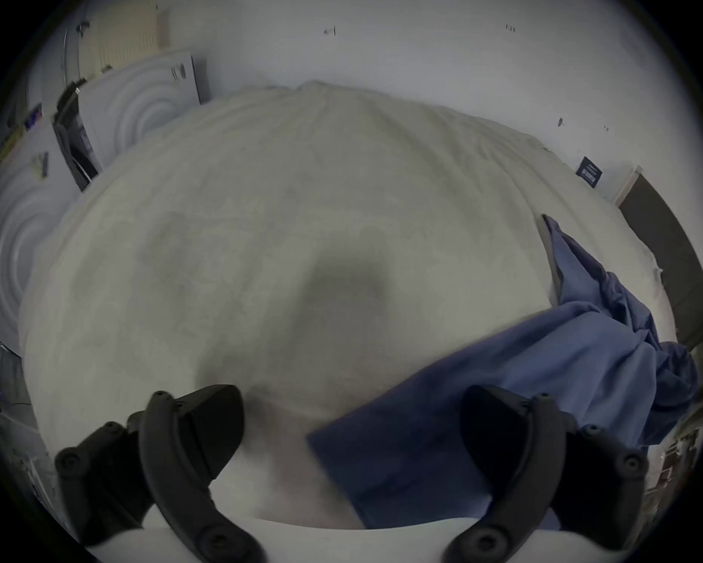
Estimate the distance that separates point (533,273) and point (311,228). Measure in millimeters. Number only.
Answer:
179
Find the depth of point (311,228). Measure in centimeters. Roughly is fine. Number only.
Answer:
14
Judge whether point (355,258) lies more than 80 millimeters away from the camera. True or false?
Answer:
True
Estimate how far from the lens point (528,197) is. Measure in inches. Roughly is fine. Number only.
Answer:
8
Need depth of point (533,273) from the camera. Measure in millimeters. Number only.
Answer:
136
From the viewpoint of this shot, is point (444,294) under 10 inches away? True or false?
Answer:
True
